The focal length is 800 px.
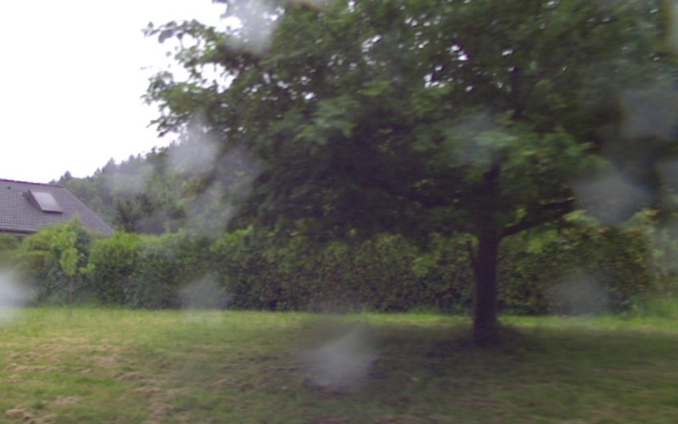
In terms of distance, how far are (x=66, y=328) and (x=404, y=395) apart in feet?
24.3

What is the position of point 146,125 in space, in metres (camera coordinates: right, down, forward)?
(-1.94, -0.86, 8.03)

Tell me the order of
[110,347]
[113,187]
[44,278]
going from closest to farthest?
[110,347]
[44,278]
[113,187]

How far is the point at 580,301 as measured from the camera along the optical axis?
44.0ft

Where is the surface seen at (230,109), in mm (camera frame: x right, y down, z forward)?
(-935, -847, 6889)

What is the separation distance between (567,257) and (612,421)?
7.67 meters

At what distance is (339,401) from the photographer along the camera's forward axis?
713 centimetres

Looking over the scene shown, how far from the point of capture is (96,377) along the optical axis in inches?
343

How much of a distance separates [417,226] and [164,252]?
11.5 m

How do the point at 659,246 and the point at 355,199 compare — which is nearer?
the point at 355,199

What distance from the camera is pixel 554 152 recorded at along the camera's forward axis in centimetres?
632

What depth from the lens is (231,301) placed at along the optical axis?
55.7 ft

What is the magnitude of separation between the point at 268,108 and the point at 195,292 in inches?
430

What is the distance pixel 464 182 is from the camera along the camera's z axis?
7956 millimetres

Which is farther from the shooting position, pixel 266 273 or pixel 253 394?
pixel 266 273

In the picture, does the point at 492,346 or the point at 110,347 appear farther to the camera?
the point at 110,347

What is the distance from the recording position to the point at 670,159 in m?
7.79

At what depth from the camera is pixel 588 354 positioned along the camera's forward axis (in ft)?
25.0

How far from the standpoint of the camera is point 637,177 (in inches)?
288

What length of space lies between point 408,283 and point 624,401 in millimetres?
8738

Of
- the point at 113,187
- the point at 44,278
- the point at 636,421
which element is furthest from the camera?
the point at 113,187

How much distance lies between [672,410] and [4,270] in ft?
69.2

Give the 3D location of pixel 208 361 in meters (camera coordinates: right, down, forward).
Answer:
(-1.44, 1.61, 8.73)
